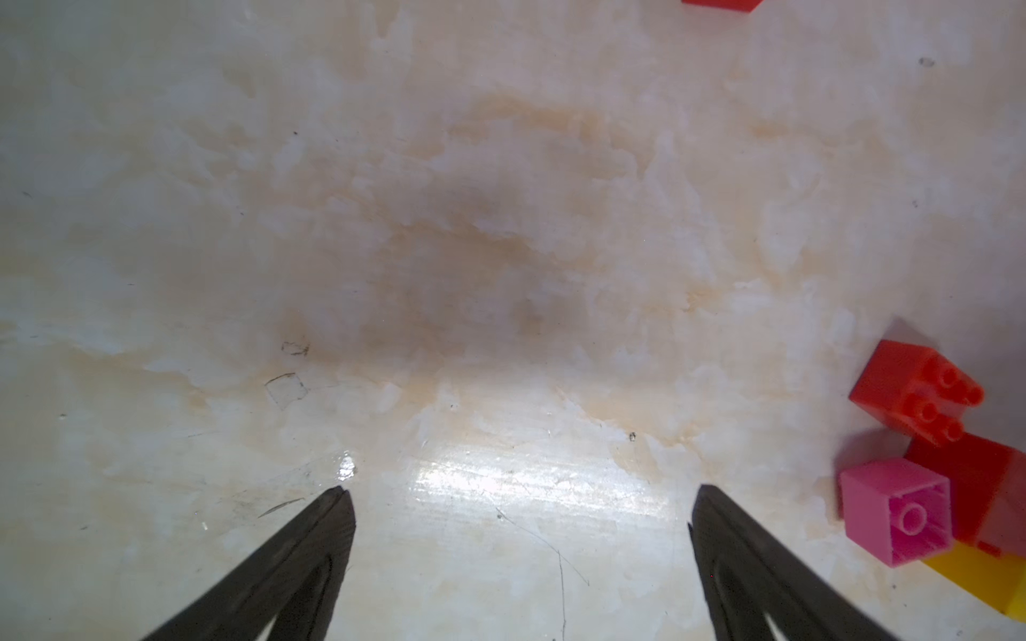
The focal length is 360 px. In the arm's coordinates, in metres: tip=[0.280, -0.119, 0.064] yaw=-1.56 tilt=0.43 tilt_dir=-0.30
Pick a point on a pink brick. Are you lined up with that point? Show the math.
Pink brick: pixel (895, 497)
Where the gripper would land: (498, 426)
Gap right in the image: about 0.174 m
Gap up in the image: about -0.032 m
Image right, in the arm's axes = (cos(yaw), sin(yaw)) = (cos(-1.56), sin(-1.56)) = (0.011, -1.000)
Image up, in the arm's axes = (-sin(yaw), cos(yaw)) = (1.000, 0.011)
Move = gap right * image right + gap up * image up = 0.174 * (0.011, -1.000) + (-0.032) * (1.000, 0.011) = (-0.030, -0.174) m
Goal = tip + move = (0.280, -0.119) + (-0.030, -0.174) = (0.250, -0.293) m
Distance to move = sqrt((-0.030)^2 + (-0.174)^2) = 0.177 m
Lined up (within 0.02 m)? 0.177 >= 0.02, so no
